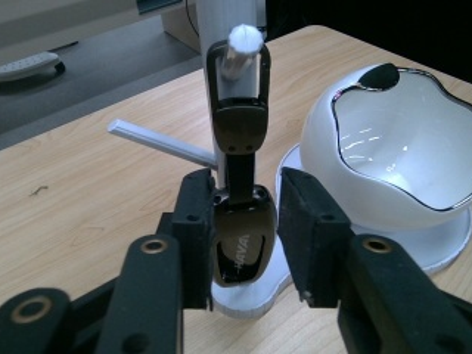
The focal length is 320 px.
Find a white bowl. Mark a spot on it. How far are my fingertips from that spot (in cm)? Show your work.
Where the fingertips would meet: pixel (241, 198), depth ≈ 11.4 cm
White bowl: pixel (394, 140), depth ≈ 29.1 cm
Forward = object depth − fingertip depth = 29.1 − 11.4 = 17.7 cm
Right of the fingertips ≈ 15.5 cm
Down from the fingertips ≈ -4.1 cm
Total distance = √(forward² + right² + down²) = √(17.7² + 15.5² + (-4.1)²) = 23.9 cm
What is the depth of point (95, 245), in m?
0.29
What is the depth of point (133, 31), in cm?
206.5
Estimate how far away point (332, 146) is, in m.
0.22
